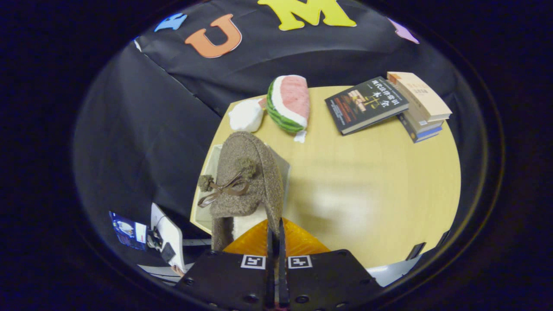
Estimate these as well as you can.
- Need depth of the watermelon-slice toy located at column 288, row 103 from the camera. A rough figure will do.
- 41 centimeters
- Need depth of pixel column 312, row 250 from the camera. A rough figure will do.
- 8 centimeters
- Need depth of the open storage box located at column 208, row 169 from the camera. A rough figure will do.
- 37 centimeters
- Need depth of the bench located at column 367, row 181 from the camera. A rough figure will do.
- 33 centimeters
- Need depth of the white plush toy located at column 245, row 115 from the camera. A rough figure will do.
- 50 centimeters
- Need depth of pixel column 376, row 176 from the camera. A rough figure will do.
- 32 centimeters
